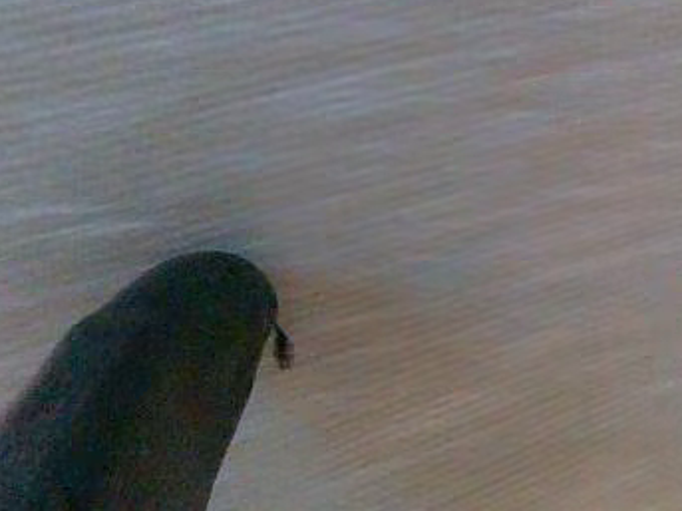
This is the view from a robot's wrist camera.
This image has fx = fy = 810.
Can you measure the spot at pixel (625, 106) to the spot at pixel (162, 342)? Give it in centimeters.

6.6

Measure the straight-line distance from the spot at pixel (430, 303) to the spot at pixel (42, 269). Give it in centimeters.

4.9

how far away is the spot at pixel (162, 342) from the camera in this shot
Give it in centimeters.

7.8

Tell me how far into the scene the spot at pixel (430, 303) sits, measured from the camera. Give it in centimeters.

11.2

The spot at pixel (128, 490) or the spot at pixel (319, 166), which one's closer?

spot at pixel (128, 490)

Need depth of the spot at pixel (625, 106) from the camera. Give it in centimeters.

10.3

